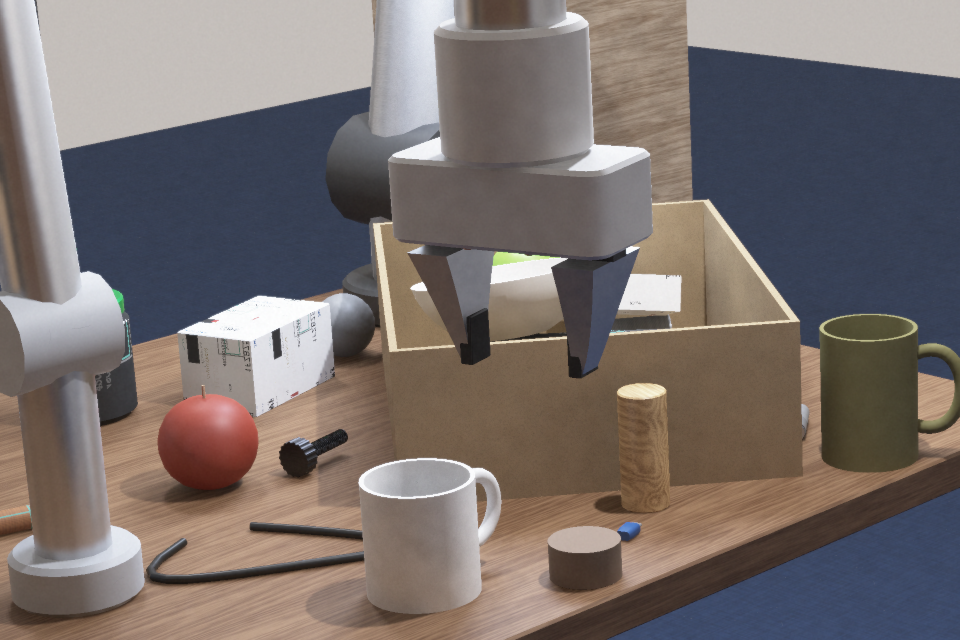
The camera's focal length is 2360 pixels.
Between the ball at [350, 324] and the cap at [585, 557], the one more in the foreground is the cap.
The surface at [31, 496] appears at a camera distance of 157 cm.
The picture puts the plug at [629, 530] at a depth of 164 cm.
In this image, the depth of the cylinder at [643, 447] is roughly 168 cm.
